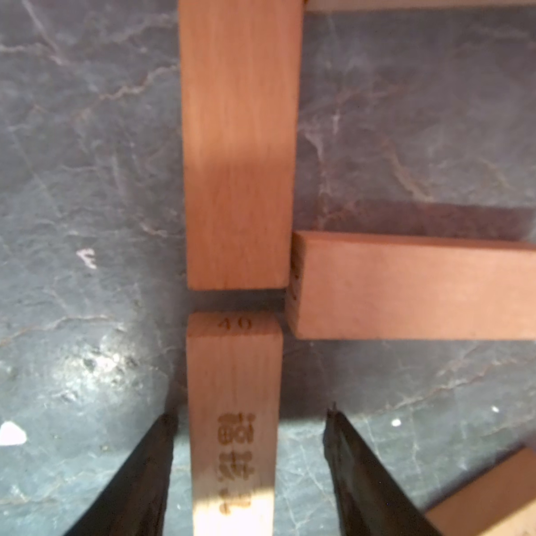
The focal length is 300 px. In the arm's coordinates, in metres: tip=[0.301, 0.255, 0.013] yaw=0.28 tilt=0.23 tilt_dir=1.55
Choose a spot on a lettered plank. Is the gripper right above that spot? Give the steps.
Lettered plank: at (232, 341)
Where the gripper would land: (249, 433)
Error right in the image ≈ -0.005 m
Error up in the image ≈ 0.036 m
Image right, in the arm's axes = (cos(yaw), sin(yaw)) = (cos(0.28), sin(0.28)) = (0.961, 0.276)
Image up, in the arm's axes = (-sin(yaw), cos(yaw)) = (-0.276, 0.961)
Move = error right · image right + error up · image up = -0.005 · (0.961, 0.276) + 0.036 · (-0.276, 0.961) = (-0.015, 0.033) m
Target = tip + move = (0.301, 0.255) + (-0.015, 0.033) = (0.286, 0.288) m
Distance to move = √((-0.015)² + 0.033²) = 0.036 m
Lined up (within 0.02 m)? 0.036 ≥ 0.02, so no
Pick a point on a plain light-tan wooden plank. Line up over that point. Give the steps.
Plain light-tan wooden plank: at (373, 285)
Where the gripper would land: (249, 433)
Error right in the image ≈ 0.031 m
Error up in the image ≈ 0.048 m
Image right, in the arm's axes = (cos(yaw), sin(yaw)) = (cos(0.28), sin(0.28)) = (0.961, 0.276)
Image up, in the arm's axes = (-sin(yaw), cos(yaw)) = (-0.276, 0.961)
Move = error right · image right + error up · image up = 0.031 · (0.961, 0.276) + 0.048 · (-0.276, 0.961) = (0.017, 0.055) m
Target = tip + move = (0.301, 0.255) + (0.017, 0.055) = (0.318, 0.310) m
Distance to move = √(0.017² + 0.055²) = 0.058 m
Lined up before the move (within 0.02 m)? 0.058 ≥ 0.02, so no
